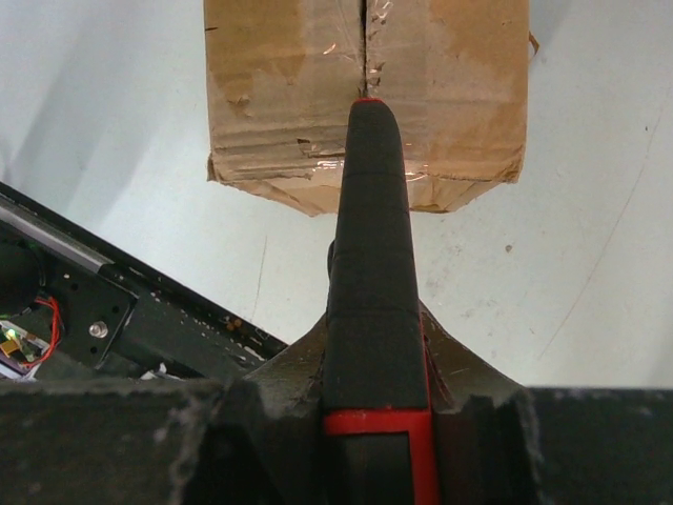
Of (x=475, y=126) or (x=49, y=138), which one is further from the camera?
(x=49, y=138)

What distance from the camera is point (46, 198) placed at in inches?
16.51

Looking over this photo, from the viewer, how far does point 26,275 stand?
38.7 centimetres

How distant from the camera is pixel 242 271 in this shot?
40.3 cm

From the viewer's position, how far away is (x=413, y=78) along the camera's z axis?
6.98 inches

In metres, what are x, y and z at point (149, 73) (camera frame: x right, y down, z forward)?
(-0.160, -0.155, 0.405)

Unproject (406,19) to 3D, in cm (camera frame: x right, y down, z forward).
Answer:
(2.8, -9.2, 17.6)

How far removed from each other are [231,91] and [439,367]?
0.149m

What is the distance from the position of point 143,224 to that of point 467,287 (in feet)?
0.941

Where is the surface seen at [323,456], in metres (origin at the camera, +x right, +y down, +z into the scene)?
(-0.002, 0.032, 0.072)

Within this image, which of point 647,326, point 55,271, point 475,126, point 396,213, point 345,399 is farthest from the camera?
point 55,271

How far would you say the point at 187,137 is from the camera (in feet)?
1.324

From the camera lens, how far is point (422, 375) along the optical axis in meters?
0.080

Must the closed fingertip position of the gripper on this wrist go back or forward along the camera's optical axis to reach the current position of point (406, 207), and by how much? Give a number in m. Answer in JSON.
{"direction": "back", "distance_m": 0.029}

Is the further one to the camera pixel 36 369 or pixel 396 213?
pixel 36 369

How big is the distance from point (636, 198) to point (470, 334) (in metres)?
0.186

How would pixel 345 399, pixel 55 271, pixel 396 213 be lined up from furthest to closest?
pixel 55 271
pixel 396 213
pixel 345 399

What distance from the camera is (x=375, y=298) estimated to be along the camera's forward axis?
0.094 m

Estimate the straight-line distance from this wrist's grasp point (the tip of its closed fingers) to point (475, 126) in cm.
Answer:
8.7

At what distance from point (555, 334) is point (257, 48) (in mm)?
331

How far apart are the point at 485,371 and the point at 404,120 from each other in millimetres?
121

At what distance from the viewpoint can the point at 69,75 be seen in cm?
41.3

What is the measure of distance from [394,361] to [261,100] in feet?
0.456

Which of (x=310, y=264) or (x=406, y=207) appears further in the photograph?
(x=310, y=264)

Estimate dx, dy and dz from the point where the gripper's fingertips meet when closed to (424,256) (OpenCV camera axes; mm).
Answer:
(62, -15, 237)

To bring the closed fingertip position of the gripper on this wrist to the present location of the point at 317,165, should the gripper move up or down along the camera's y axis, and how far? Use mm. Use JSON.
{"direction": "up", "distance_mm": 53}

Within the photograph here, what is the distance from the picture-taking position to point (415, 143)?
17.9cm
